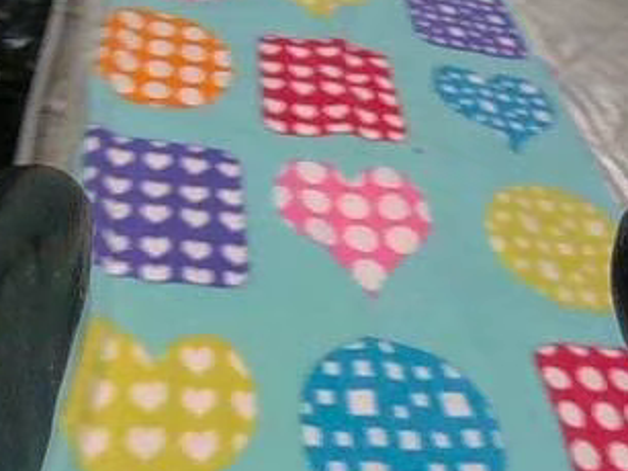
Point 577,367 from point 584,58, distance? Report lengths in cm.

45 cm

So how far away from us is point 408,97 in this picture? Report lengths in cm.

76 cm

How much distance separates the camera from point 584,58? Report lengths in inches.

36 in

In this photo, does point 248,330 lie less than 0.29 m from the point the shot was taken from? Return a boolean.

False

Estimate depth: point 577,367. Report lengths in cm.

59 cm

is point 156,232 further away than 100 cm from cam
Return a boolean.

False

